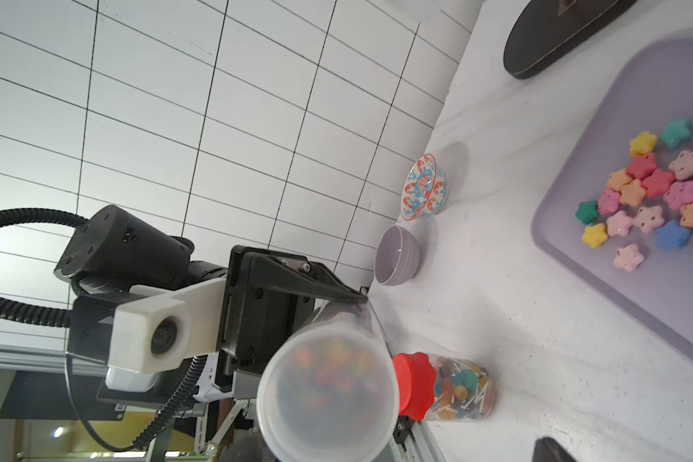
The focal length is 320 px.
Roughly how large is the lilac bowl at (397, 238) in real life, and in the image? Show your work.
Actual size ≈ 10.4 cm
Opposite edges: (390, 285), (404, 228)
Apparent size = √((404 - 390)² + (285 - 228)²) = 59 px
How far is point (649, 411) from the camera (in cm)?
27.2
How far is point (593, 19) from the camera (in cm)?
38.5
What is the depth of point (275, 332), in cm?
26.0
